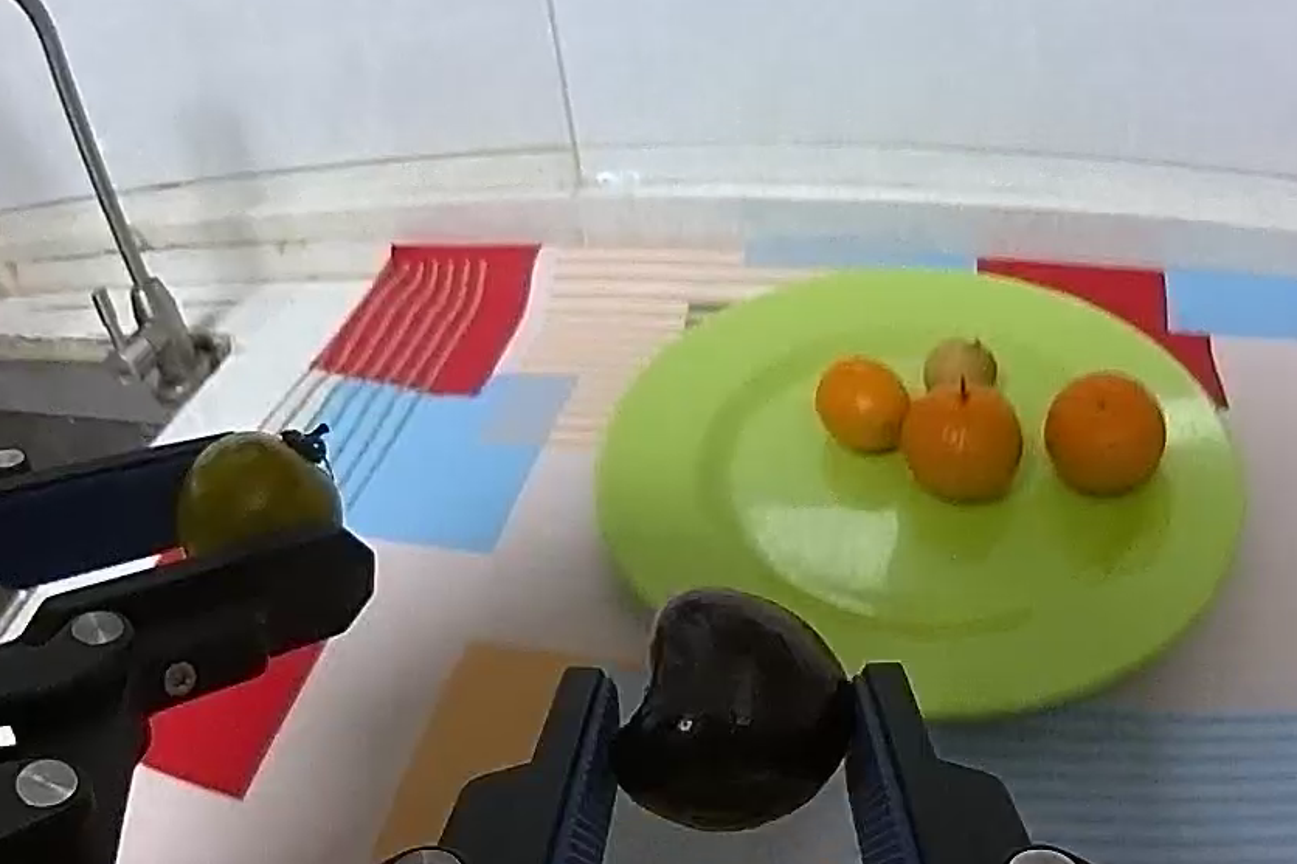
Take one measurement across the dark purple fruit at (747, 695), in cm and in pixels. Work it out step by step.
Real size ≈ 2.9 cm
Opposite edges: (702, 830), (778, 605)
Size in the image = √((778 - 702)² + (830 - 605)²) = 237 px
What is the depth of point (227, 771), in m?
0.255
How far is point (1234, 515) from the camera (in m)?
0.276
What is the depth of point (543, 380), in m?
0.397
